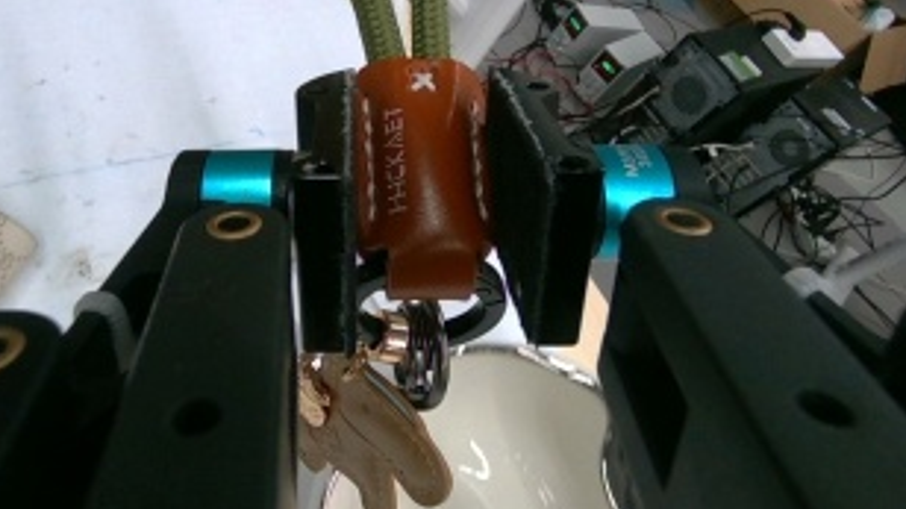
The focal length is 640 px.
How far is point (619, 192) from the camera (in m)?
0.087
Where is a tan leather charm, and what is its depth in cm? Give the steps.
Position in the image: (419, 166)
Edge pixels: (422, 60), (422, 298)
Span in pixels = 298 - 60 = 238 px
Physical span: about 4.1 cm
Distance from the camera = focal length * physical span / span in pixels = 640 * 4.1 / 238 = 11.0 cm
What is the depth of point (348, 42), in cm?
45.8
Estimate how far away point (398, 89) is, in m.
0.111
